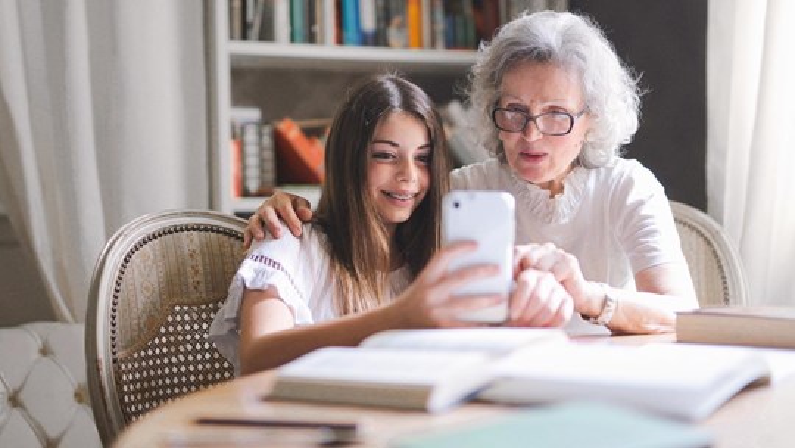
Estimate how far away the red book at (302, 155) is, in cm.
293.9
